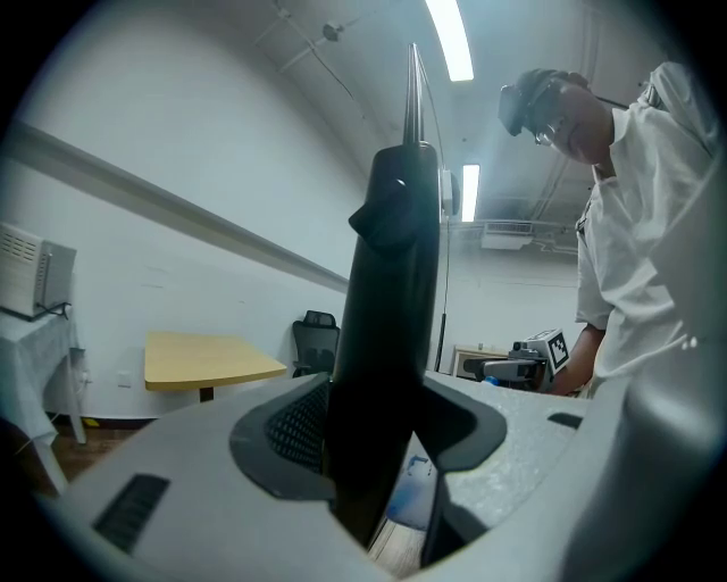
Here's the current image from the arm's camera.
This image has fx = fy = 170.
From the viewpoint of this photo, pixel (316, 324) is 1.72 m away.
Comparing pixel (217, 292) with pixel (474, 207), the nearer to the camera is pixel (217, 292).
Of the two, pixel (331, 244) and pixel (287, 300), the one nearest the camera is pixel (287, 300).
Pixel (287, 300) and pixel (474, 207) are 2.82 m apart.
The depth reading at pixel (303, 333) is 1.60 m.
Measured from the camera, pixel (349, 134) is 1.74 m away.
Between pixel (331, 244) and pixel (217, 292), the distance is 1.26 m.
